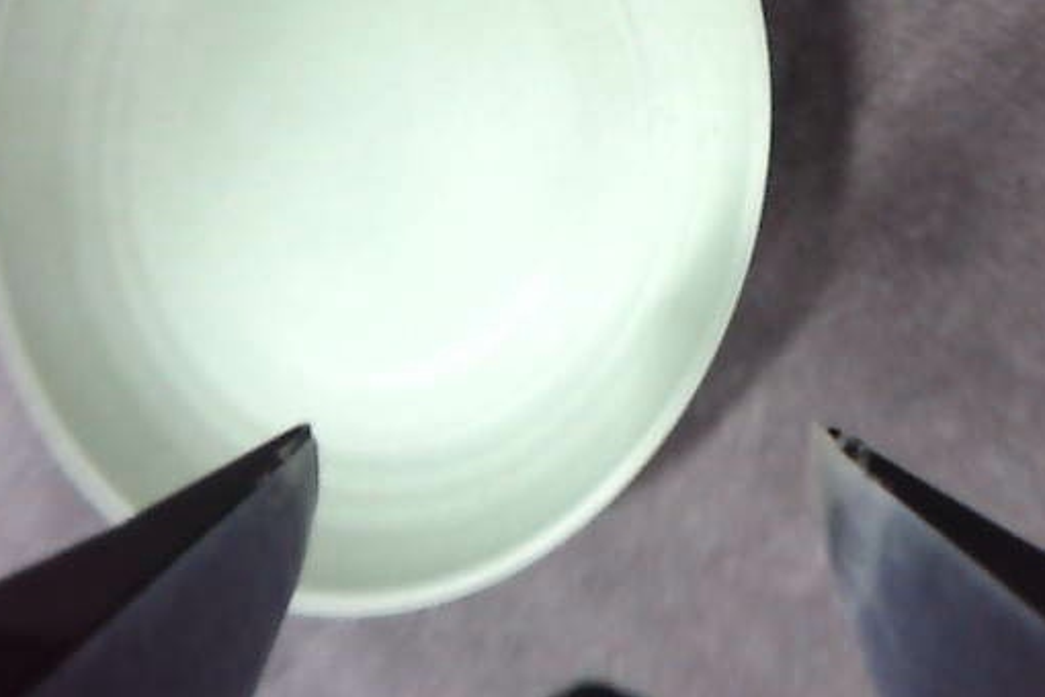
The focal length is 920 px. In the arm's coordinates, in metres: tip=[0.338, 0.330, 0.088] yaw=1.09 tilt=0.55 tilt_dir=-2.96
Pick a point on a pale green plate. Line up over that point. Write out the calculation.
Pale green plate: at (363, 152)
Where the gripper would land: (653, 423)
Error right in the picture ≈ -0.082 m
Error up in the picture ≈ 0.059 m
Picture right, in the arm's axes = (cos(yaw), sin(yaw)) = (cos(1.09), sin(1.09)) = (0.462, 0.887)
Picture up, in the arm's axes = (-sin(yaw), cos(yaw)) = (-0.887, 0.462)
Move = error right × picture right + error up × picture up = -0.082 × (0.462, 0.887) + 0.059 × (-0.887, 0.462) = (-0.090, -0.045) m
New position = tip + move = (0.338, 0.330) + (-0.090, -0.045) = (0.248, 0.285) m
Length of the move = √((-0.090)² + (-0.045)²) = 0.101 m
Lined up to begin with (within 0.02 m)? 0.101 ≥ 0.02, so no
